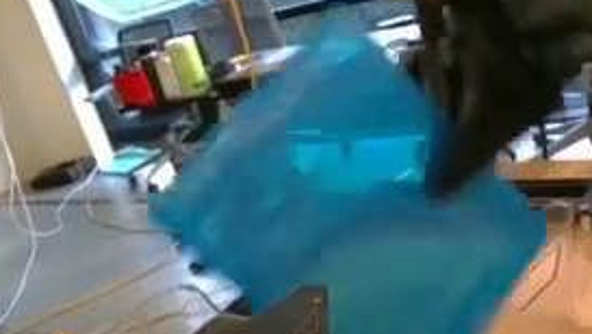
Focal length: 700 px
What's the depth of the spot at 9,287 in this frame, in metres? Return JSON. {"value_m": 3.98}
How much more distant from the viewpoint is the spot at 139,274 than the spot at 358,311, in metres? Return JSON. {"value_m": 3.28}
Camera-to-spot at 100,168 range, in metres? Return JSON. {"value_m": 5.71}
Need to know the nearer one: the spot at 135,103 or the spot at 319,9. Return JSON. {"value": "spot at 135,103"}
